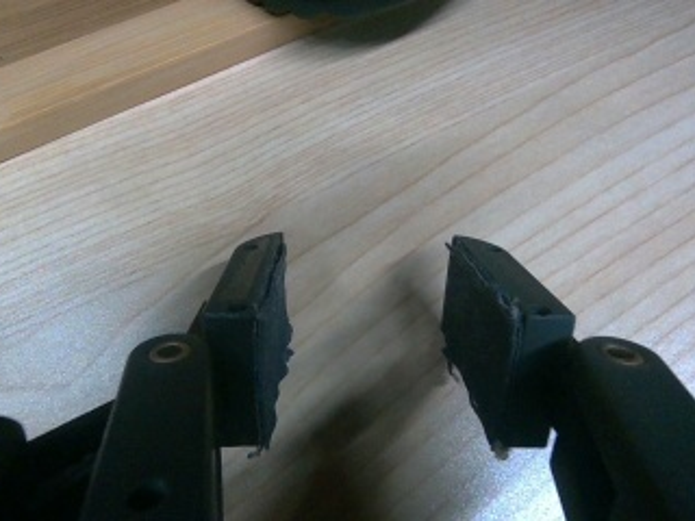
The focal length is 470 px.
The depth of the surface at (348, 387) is 4.1 in.
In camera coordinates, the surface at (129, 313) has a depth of 4.2 in.
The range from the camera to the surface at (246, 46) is 5.3 in.
